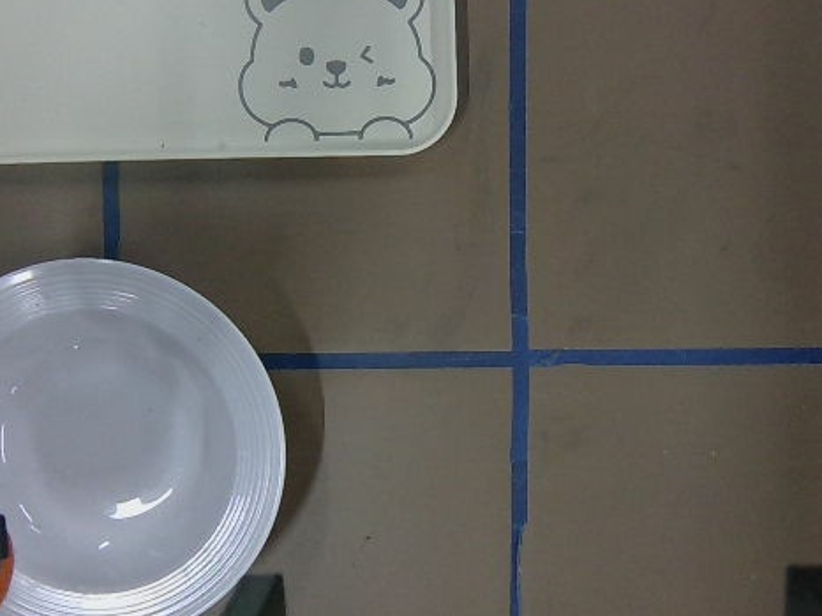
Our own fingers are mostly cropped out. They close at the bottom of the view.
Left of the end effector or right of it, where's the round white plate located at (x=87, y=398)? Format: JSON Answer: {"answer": "left"}
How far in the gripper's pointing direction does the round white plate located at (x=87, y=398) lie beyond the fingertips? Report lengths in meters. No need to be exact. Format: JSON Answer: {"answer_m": 0.33}
